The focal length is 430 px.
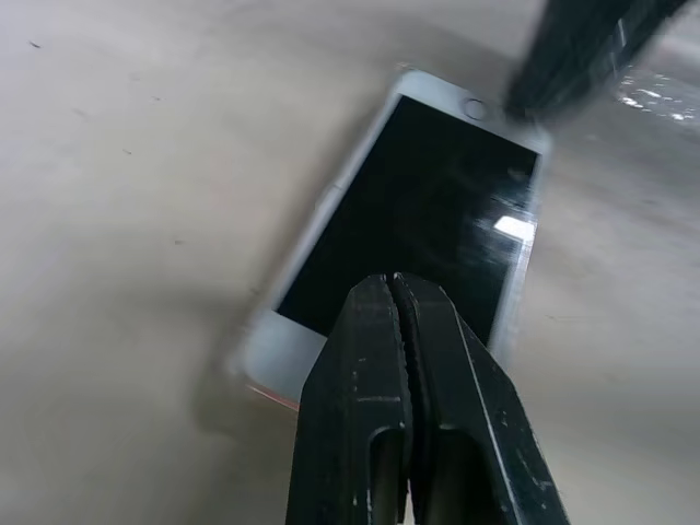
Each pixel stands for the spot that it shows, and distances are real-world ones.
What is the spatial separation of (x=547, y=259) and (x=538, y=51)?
2.30 inches

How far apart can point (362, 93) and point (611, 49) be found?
7.5cm

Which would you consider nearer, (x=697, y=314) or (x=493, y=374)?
(x=493, y=374)

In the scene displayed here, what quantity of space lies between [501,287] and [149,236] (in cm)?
9.1

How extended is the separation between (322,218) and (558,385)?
0.073 m

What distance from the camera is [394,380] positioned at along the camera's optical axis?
0.061 meters

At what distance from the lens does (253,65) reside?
0.485 ft

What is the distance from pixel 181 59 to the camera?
14.3 cm

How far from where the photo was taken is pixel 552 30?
0.117 meters

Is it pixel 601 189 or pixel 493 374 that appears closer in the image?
pixel 493 374

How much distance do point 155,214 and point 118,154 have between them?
2.4cm

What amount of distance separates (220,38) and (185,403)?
0.127m

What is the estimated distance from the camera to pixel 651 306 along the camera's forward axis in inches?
4.91

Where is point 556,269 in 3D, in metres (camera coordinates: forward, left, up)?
(0.123, -0.059, -0.002)

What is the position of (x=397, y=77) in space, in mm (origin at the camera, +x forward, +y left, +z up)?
(160, -18, 70)

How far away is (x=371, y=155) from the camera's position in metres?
0.130

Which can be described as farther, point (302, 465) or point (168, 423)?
point (168, 423)

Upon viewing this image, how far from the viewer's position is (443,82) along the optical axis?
0.153 metres

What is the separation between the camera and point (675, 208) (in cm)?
15.1

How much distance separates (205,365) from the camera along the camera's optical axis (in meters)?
0.092

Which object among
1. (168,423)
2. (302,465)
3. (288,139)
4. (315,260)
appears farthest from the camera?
(288,139)

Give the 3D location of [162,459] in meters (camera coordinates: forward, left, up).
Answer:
(0.081, 0.036, -0.037)

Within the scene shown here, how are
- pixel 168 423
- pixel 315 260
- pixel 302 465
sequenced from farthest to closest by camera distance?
1. pixel 315 260
2. pixel 168 423
3. pixel 302 465
